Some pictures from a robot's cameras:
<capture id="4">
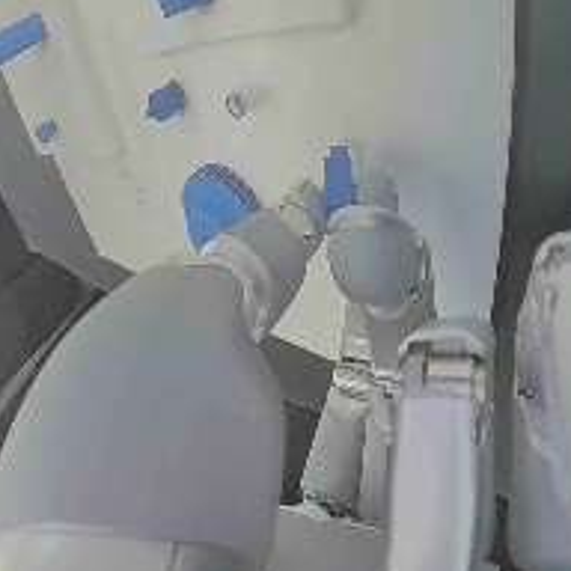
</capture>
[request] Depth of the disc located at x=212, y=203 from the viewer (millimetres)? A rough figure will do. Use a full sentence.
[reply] From the lens, the disc located at x=212, y=203 is about 209 millimetres away.
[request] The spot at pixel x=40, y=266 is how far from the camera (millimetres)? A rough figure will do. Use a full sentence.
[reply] In this image, the depth of the spot at pixel x=40, y=266 is roughly 1171 millimetres.
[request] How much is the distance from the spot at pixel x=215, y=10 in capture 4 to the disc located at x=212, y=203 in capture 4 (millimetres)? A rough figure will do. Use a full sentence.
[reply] The distance separating the spot at pixel x=215, y=10 in capture 4 and the disc located at x=212, y=203 in capture 4 is roughly 84 millimetres.
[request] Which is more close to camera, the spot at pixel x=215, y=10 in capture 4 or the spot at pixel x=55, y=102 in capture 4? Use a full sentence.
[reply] Of the two, the spot at pixel x=215, y=10 in capture 4 and the spot at pixel x=55, y=102 in capture 4, the one nearest the camera is the spot at pixel x=215, y=10 in capture 4.
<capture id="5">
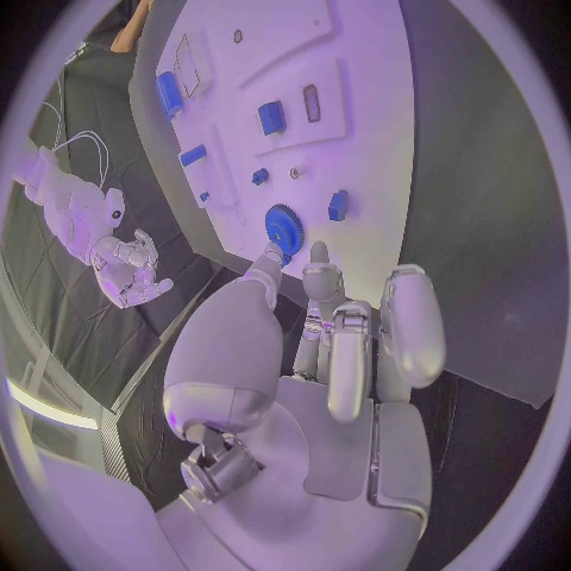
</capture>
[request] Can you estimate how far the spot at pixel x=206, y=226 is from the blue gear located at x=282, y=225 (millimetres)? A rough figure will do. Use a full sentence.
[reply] A straight line from the blue gear located at x=282, y=225 to the spot at pixel x=206, y=226 would be 305 millimetres long.
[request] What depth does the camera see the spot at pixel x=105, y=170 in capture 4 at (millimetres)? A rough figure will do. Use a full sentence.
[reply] In camera coordinates, the spot at pixel x=105, y=170 in capture 4 has a depth of 293 millimetres.
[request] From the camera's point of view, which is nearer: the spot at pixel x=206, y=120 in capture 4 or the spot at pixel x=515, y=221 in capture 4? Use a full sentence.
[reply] Between the spot at pixel x=206, y=120 in capture 4 and the spot at pixel x=515, y=221 in capture 4, the one that comes first in depth is the spot at pixel x=515, y=221 in capture 4.
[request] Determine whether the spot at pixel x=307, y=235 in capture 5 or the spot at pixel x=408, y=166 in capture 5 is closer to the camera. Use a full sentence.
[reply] The nearer to the camera, of the spot at pixel x=307, y=235 in capture 5 and the spot at pixel x=408, y=166 in capture 5, is the spot at pixel x=408, y=166 in capture 5.
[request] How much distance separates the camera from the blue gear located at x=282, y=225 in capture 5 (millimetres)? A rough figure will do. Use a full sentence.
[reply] The blue gear located at x=282, y=225 in capture 5 sits 194 millimetres from the camera.
